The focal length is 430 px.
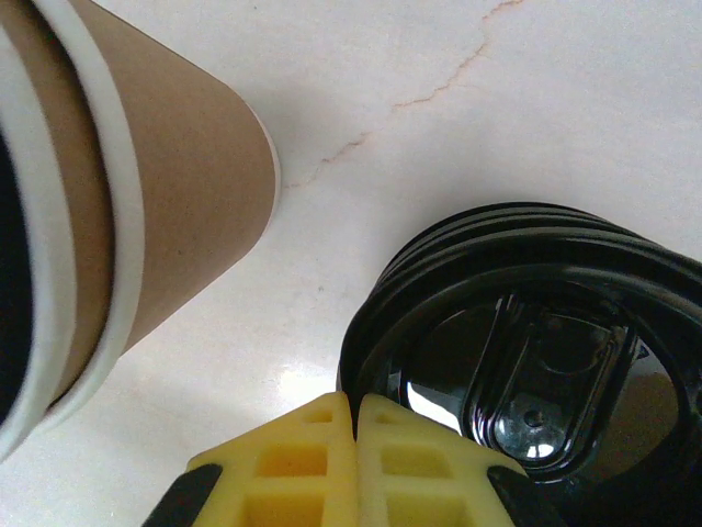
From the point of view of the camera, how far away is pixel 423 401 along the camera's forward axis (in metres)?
0.109

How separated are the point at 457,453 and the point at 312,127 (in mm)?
107

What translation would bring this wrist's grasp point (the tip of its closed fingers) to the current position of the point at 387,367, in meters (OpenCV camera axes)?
(0.008, -0.010, 0.006)

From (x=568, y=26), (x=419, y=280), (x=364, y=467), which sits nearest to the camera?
(x=364, y=467)

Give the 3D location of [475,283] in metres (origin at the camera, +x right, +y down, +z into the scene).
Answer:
(0.025, 0.004, 0.083)

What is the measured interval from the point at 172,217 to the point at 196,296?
0.318ft

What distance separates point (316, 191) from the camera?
0.144 meters

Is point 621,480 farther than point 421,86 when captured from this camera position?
No

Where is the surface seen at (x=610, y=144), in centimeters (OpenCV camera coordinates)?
(7.6, -3.4, 12.3)

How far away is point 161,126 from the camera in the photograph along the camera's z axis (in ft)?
0.232

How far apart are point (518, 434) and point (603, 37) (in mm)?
108

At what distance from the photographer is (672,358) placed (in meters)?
0.089

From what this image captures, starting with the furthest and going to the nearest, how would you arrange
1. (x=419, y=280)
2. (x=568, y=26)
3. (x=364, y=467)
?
1. (x=568, y=26)
2. (x=419, y=280)
3. (x=364, y=467)

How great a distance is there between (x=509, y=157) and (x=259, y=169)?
7.4 centimetres

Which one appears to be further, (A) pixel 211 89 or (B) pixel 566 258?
(A) pixel 211 89

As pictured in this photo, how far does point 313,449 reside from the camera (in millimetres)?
71

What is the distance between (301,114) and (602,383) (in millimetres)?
113

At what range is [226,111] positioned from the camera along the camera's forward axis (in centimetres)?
10.7

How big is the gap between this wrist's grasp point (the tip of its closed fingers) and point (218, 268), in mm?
52

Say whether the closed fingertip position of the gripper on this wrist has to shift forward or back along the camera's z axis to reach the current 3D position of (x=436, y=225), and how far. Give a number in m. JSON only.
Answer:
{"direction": "forward", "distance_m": 0.044}

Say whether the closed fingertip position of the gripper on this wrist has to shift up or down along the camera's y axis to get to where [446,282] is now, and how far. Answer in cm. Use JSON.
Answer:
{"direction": "up", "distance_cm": 3.0}

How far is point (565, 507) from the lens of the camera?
10.1 cm

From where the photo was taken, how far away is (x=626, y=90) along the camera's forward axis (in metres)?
0.119

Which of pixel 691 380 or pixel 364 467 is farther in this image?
pixel 691 380

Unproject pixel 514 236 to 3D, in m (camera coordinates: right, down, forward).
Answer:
(0.031, -0.005, 0.081)

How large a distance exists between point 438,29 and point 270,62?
5.3 centimetres

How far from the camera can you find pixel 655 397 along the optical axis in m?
0.093
